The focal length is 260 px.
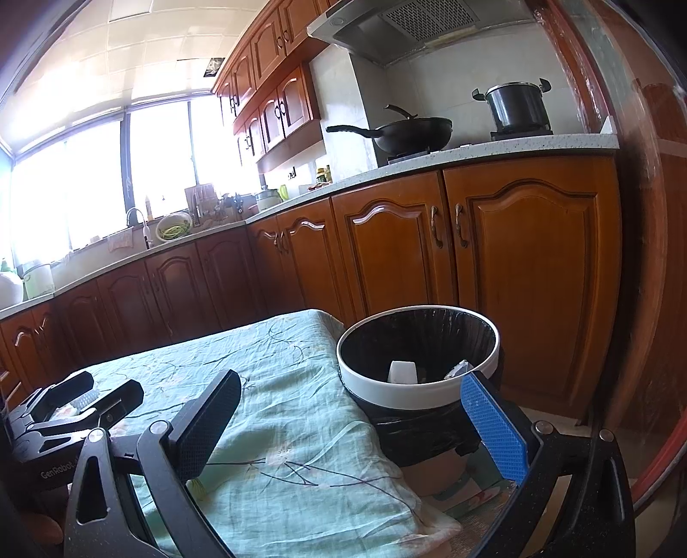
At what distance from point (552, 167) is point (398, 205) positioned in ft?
1.456

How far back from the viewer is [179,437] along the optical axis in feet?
0.201

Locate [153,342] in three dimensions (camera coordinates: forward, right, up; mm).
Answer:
(1254, -1175, -284)

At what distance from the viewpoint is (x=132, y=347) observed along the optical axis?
1.159m

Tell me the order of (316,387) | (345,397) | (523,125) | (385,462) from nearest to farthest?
(385,462)
(345,397)
(316,387)
(523,125)

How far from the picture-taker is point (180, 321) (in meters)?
1.370

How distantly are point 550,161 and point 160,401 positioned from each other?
2.746 ft

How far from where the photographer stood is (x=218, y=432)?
0.268 ft

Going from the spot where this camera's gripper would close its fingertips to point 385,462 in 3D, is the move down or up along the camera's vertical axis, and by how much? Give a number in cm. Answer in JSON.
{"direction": "down", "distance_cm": 10.7}

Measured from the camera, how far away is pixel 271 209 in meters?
1.251

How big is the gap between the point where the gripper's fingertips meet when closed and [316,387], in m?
0.187

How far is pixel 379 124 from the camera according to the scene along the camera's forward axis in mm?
1044

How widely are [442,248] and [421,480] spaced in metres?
0.567

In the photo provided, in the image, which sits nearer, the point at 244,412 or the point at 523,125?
the point at 244,412

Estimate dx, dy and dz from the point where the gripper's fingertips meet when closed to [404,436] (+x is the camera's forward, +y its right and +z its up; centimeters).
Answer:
(10.0, 5.3, -10.3)

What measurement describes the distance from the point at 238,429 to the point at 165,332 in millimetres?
1467

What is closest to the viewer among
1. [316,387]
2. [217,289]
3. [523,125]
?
[316,387]

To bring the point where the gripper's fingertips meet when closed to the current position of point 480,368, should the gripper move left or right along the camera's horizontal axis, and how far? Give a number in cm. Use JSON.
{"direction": "right", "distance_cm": 12.3}

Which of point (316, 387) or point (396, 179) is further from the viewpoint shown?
point (396, 179)

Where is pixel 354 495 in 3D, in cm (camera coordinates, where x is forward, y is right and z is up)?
(15.3, 0.4, -14.7)

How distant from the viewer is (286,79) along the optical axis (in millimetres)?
1202

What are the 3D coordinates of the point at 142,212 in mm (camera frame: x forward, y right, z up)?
(1471, -1559, 624)

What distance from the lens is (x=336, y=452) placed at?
19.9cm

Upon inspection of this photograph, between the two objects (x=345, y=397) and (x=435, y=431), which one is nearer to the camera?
(x=435, y=431)

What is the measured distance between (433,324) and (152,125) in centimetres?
269.3

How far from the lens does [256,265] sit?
1644mm

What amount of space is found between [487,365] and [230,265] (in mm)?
1612
